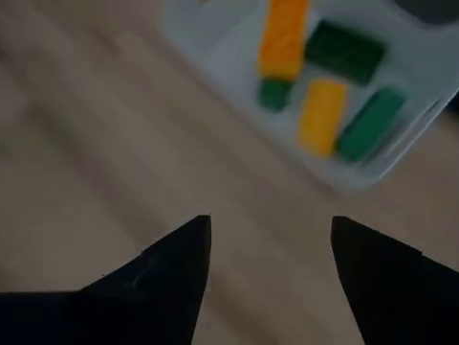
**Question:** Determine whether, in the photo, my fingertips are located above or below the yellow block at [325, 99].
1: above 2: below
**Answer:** 2

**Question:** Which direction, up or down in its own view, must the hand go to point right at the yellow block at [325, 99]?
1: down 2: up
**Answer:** 2

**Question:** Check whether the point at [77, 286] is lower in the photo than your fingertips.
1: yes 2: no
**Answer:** 1

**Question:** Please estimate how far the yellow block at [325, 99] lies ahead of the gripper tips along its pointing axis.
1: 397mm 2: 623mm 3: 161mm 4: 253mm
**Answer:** 3

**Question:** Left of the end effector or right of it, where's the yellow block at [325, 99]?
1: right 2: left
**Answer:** 1

